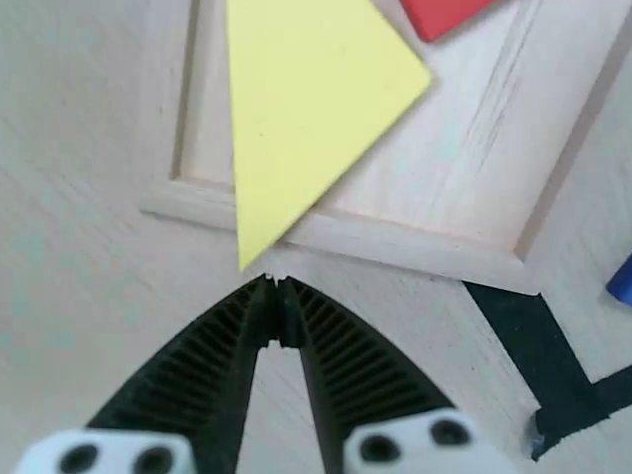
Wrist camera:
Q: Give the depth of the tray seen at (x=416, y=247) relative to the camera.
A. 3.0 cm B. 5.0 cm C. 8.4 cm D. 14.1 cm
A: D. 14.1 cm
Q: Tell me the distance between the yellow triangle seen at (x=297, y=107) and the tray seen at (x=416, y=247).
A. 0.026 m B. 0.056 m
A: B. 0.056 m
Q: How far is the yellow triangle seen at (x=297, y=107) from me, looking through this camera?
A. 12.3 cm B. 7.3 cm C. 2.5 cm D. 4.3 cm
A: A. 12.3 cm
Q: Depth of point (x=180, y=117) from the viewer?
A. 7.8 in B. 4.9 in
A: B. 4.9 in
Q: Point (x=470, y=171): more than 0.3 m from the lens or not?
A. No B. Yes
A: A. No
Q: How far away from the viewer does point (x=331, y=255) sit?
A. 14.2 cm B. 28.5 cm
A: A. 14.2 cm
